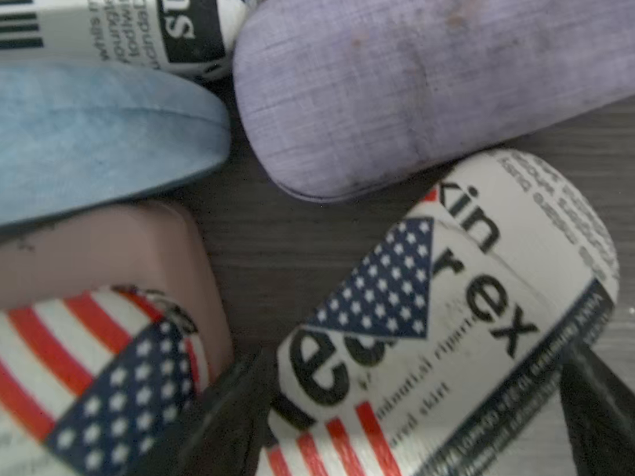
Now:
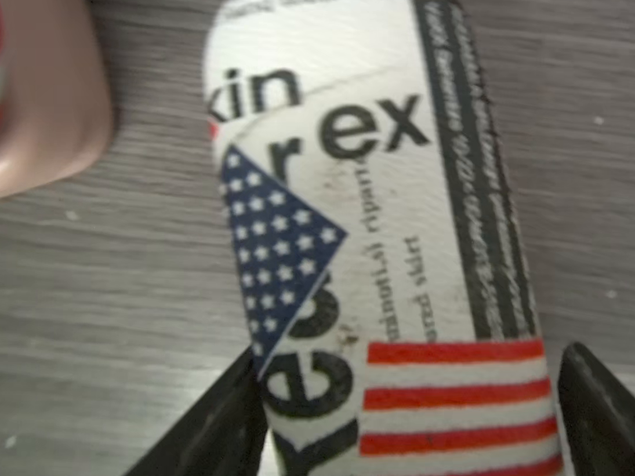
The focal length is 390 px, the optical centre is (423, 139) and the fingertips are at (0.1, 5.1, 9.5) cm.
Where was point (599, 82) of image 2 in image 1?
[628, 278]
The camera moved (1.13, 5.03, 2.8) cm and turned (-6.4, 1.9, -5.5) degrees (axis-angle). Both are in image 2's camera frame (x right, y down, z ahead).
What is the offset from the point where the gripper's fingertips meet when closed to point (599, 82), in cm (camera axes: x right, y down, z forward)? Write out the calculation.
Same point in image 1: (628, 278)
Lens distortion: small, but non-square pixels can throw off triangulation
Estimated depth ≈ 11.1 cm
Right of the camera = (x - centre x) × depth / focal length = (599 - 423) × 11.1 / 390 = 5.0 cm
Down from the camera = (y - centre y) × depth / focal length = (82 - 139) × 11.1 / 390 = -1.6 cm
Offset = (right, down, depth) - fingertips = (5.0, -1.6, 11.1) - (0.1, 5.1, 9.5) = (4.9, -6.7, 1.6) cm
Is that point where the fingertips would close? no
